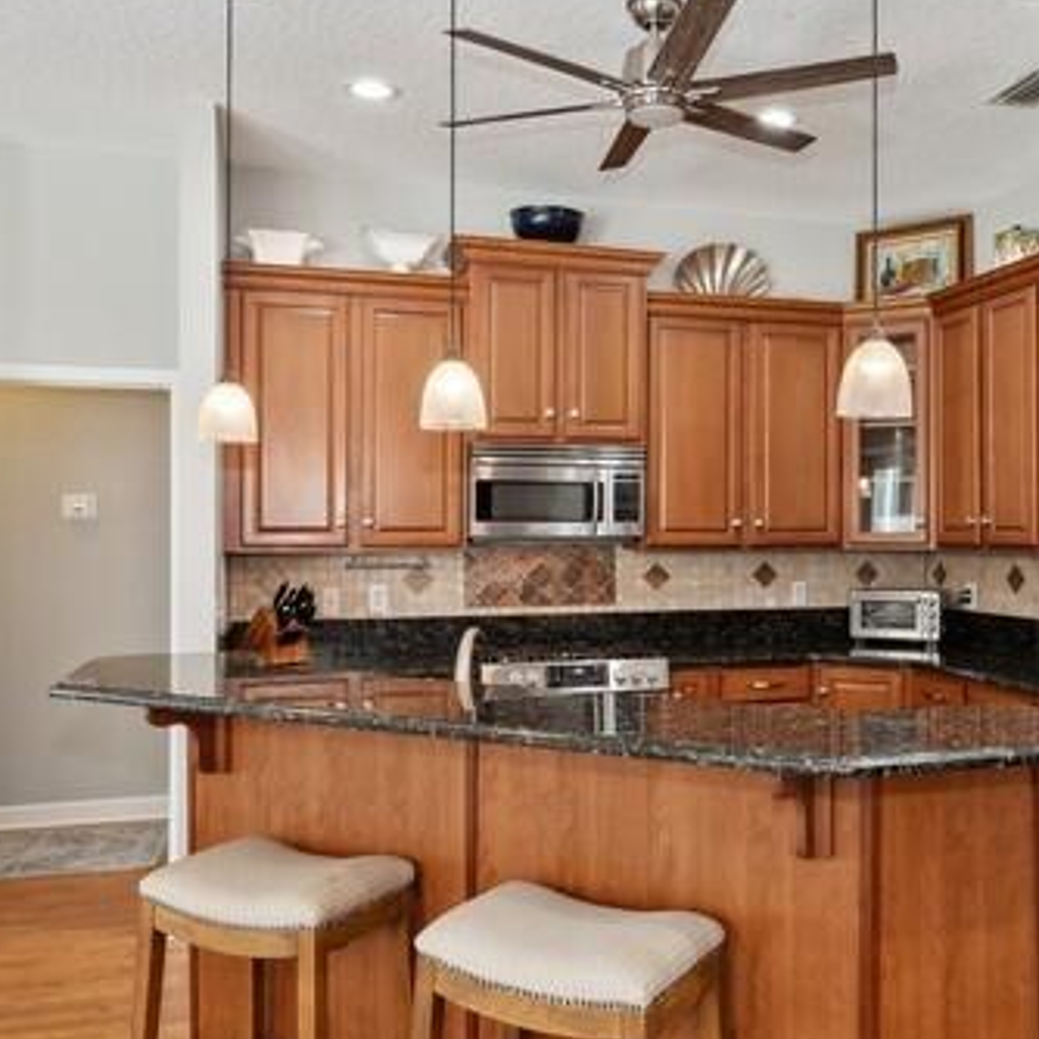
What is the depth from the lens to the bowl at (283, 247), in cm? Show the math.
Edges: (244, 242), (322, 246)
True span across the line of sight ~ 31.6 cm
Span in the image = sqrt((322 - 244)**2 + (246 - 242)**2) = 78 px
Focal length ~ 1040 px
Depth = focal length * true span / span in the image = 1040 * 31.6 / 78 = 421.3 cm
